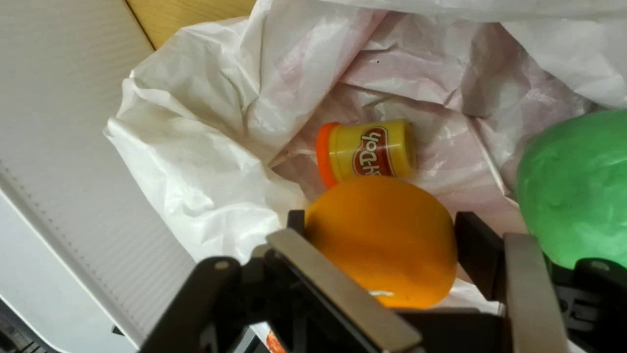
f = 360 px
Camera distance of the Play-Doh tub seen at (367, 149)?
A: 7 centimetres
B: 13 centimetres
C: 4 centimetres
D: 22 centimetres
D
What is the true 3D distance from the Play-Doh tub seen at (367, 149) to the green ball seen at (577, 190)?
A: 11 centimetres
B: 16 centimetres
A
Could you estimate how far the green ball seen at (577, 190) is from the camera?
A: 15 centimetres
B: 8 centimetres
A
